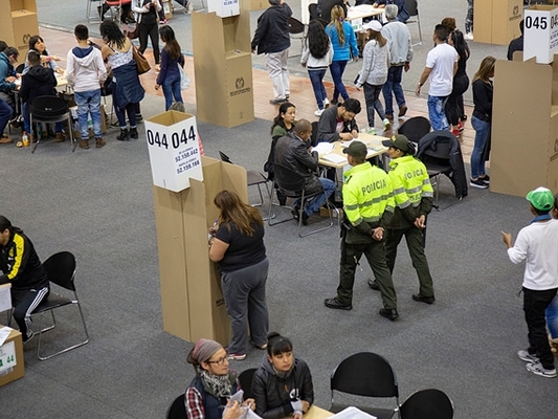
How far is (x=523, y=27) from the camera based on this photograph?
32.6 feet

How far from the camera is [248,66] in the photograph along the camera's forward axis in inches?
506

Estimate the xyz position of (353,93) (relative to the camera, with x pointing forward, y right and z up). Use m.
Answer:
(14.10, 1.12, 1.74)

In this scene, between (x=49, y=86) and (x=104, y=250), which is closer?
(x=104, y=250)

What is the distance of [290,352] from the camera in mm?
5406

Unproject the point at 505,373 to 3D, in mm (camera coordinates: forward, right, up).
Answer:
(6826, 1647, -1193)

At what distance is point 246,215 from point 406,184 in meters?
1.55

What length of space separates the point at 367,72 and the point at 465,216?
292cm

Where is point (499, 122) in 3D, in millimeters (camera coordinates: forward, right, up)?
(10004, 2357, 933)

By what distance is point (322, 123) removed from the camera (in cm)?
990

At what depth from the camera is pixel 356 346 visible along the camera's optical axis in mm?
7308

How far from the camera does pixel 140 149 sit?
12.2 metres

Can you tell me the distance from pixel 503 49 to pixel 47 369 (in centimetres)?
1131

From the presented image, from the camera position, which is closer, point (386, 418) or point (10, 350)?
point (386, 418)

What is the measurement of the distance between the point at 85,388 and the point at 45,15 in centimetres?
1531

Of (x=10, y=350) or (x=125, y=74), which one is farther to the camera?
(x=125, y=74)

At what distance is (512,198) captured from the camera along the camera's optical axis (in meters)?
10.1

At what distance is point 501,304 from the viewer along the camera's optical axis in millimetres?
7828

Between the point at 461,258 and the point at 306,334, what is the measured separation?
6.50ft

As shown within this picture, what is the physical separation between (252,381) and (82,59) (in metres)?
7.17

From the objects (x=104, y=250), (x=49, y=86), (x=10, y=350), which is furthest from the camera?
(x=49, y=86)

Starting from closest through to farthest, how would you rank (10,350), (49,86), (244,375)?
(244,375) < (10,350) < (49,86)

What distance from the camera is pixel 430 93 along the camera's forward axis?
11422 millimetres
